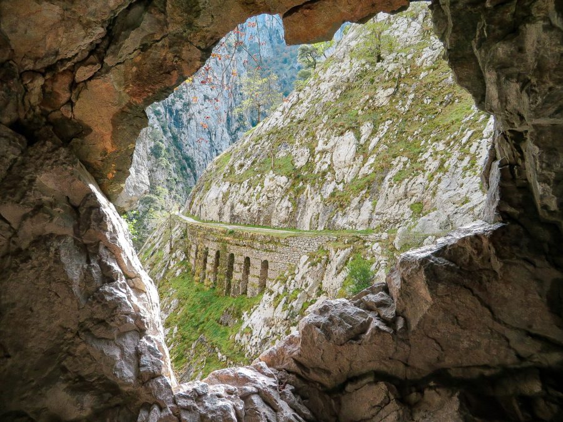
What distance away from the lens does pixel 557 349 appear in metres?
4.96

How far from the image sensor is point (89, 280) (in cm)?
517

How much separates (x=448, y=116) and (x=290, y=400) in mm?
18803

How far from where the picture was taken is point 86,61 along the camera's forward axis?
195 inches

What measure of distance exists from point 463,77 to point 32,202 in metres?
6.65

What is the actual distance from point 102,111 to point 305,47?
4421 centimetres

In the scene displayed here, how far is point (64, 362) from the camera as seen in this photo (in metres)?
4.96

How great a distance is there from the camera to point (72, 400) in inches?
189

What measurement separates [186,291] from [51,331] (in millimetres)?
21910

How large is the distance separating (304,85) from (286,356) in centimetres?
3076

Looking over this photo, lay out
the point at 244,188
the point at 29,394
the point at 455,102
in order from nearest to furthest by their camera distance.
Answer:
the point at 29,394, the point at 455,102, the point at 244,188

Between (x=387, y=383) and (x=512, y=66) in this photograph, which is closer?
(x=512, y=66)

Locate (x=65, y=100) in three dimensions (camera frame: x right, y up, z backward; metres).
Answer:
(-3.37, 1.72, -5.24)

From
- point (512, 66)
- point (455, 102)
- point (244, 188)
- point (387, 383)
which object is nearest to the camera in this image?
point (512, 66)

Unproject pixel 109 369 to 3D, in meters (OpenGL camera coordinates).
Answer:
(-2.54, -2.35, -4.97)

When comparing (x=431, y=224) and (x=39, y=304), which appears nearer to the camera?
(x=39, y=304)

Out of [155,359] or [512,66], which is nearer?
[512,66]

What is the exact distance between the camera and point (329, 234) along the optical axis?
18438 mm

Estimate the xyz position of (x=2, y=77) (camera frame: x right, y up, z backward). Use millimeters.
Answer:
(-3818, 1821, -4590)

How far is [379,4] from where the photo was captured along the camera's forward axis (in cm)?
468

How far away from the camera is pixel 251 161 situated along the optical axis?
30.2m

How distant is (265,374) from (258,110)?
3781 cm

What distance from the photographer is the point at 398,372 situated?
19.2 ft
